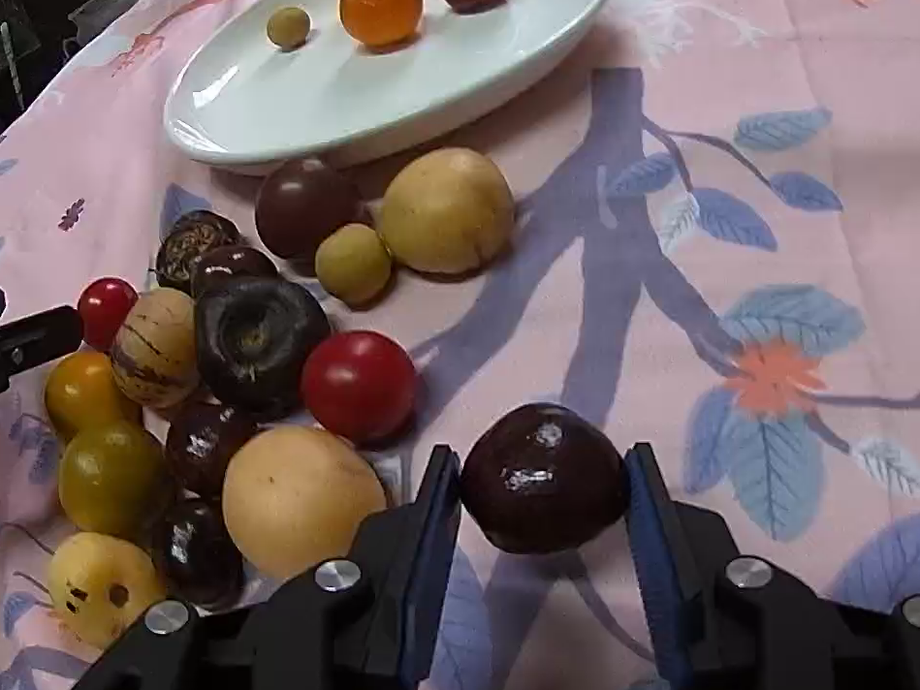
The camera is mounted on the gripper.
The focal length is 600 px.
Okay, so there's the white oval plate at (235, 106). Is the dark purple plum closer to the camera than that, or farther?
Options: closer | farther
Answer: closer
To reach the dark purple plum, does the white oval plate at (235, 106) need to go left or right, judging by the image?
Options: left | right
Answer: right
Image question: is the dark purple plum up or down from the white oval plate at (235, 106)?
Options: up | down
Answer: down
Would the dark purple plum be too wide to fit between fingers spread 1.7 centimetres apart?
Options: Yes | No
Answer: Yes
